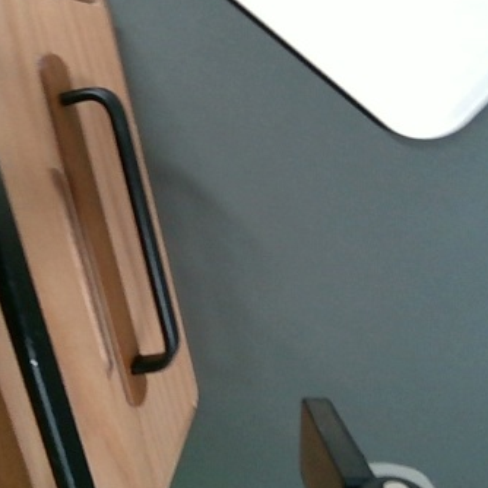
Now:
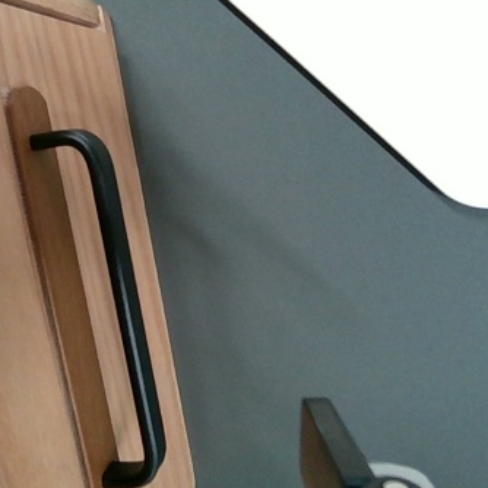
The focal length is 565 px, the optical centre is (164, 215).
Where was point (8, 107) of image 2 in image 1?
[41, 71]
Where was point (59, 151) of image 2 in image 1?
[79, 106]
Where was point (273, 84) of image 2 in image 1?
[247, 45]
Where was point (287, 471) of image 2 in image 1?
[274, 372]
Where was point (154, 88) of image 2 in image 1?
[145, 54]
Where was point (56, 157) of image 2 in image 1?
[77, 111]
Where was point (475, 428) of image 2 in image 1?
[424, 321]
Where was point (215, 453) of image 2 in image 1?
[213, 364]
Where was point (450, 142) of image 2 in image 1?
[393, 86]
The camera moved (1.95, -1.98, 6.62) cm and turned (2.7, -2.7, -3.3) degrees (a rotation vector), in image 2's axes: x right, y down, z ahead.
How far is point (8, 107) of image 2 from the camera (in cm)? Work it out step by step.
Match in image 1: (41, 71)
Lens distortion: small
With the camera's turn undone = (41, 71) rotated by (-2.7, 2.7, 3.3) degrees = (77, 94)
Parallax in x = 77 - 8 = 69 px
Pixels from centre = 77 - 164 = -87 px
Depth = (focal length * move right - pixels from centre * move ahead) / parallax = (565 * 1.95 - (-87) * 6.62) / 69 = (1101.75 - (-575.94)) / 69 = 1677.69 / 69 = 24.3 cm
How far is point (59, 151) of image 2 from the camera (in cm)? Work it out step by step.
Match in image 1: (79, 106)
Lens distortion: small
With the camera's turn undone = (79, 106) rotated by (-2.7, 2.7, 3.3) degrees = (112, 130)
Parallax in x = 112 - 59 = 53 px
Pixels from centre = 112 - 164 = -52 px
Depth = (focal length * move right - pixels from centre * move ahead) / parallax = (565 * 1.95 - (-52) * 6.62) / 53 = (1101.75 - (-344.24)) / 53 = 1445.99 / 53 = 27.3 cm
